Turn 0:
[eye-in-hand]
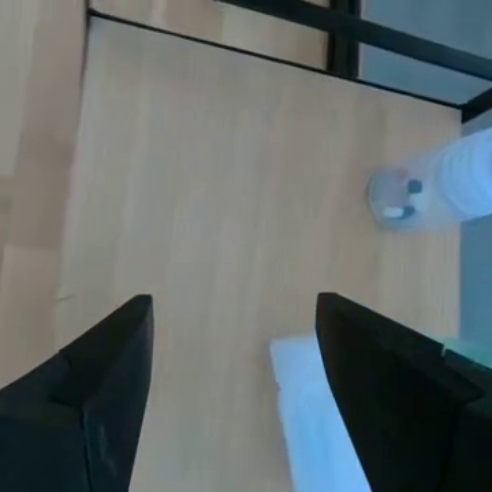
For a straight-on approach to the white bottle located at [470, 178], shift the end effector 9.4 cm to the right and 2.1 cm up.
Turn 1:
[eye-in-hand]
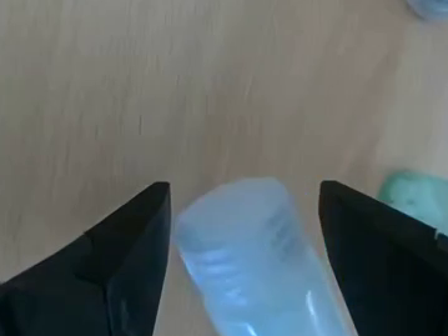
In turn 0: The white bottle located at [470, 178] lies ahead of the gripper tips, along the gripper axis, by 6.9 cm.
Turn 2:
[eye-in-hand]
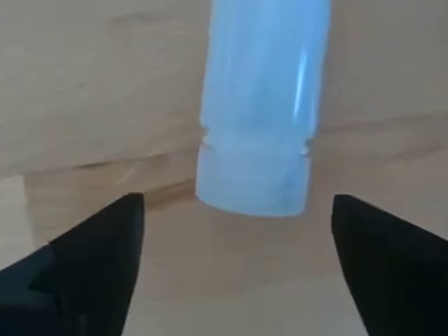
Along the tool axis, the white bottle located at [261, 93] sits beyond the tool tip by 1.1 cm.
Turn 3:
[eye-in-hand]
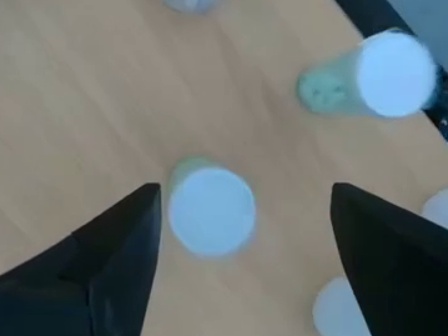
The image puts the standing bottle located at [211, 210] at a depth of 11.9 cm.
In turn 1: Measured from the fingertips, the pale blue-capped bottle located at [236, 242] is 1.7 cm away.
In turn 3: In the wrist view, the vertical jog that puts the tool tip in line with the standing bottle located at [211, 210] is 0.6 cm down.
